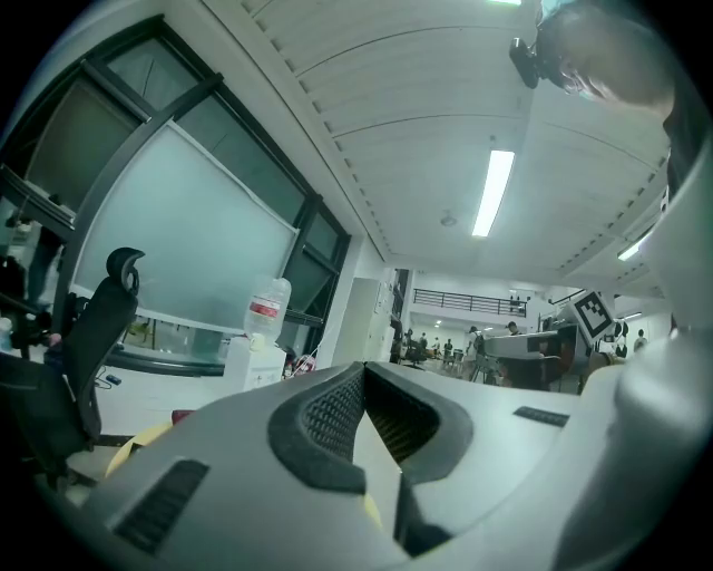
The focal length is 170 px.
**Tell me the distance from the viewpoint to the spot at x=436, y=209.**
201.6 cm.

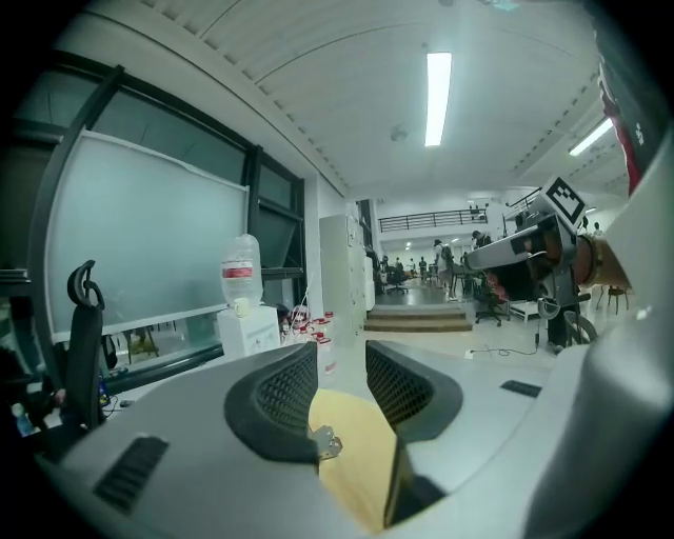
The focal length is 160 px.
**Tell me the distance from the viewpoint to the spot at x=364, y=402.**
34.5 cm.

